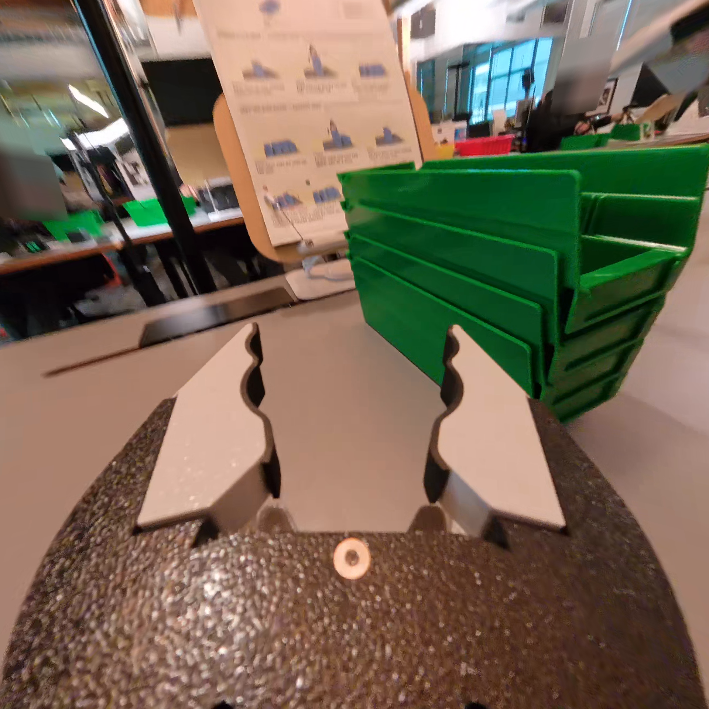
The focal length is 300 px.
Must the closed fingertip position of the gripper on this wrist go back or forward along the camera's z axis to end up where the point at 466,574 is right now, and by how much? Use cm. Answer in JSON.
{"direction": "back", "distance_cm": 10.4}

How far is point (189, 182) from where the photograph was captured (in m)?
1.421

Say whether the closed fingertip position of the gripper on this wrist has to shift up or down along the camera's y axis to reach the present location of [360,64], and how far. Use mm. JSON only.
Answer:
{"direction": "up", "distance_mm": 436}

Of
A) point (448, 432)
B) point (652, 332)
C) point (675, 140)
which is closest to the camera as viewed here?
point (448, 432)

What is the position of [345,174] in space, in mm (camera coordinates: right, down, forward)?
(-10, -199, 328)

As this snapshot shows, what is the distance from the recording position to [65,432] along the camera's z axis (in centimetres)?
31.8

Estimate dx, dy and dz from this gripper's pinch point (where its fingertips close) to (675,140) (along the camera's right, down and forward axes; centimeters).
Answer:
(275.1, -182.1, 239.9)

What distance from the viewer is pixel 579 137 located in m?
2.746

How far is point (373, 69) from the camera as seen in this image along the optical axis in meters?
0.469

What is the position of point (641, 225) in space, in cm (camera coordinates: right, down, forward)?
(18.3, -8.2, 18.9)

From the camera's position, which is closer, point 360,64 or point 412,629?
point 412,629

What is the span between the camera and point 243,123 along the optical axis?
0.414 metres

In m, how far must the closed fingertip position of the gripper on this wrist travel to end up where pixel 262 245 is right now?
0.343

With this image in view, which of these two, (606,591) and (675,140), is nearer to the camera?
(606,591)

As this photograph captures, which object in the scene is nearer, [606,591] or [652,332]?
[606,591]

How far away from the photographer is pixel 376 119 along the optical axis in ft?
1.550

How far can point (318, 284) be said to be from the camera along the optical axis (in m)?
0.583

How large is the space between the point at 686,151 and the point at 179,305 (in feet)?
2.204

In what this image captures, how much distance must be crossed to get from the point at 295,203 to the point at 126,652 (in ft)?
1.585

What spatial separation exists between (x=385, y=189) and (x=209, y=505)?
27.7 cm

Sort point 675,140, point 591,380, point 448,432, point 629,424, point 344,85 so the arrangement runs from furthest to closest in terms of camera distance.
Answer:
point 675,140, point 344,85, point 629,424, point 591,380, point 448,432

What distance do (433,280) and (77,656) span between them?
0.252m

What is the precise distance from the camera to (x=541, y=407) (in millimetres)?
87

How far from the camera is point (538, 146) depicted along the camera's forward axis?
3.070 meters

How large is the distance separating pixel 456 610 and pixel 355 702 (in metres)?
0.017

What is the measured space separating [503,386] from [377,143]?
0.516m

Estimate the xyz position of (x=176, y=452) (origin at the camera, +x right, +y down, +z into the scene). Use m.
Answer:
(-0.043, 0.024, 0.072)
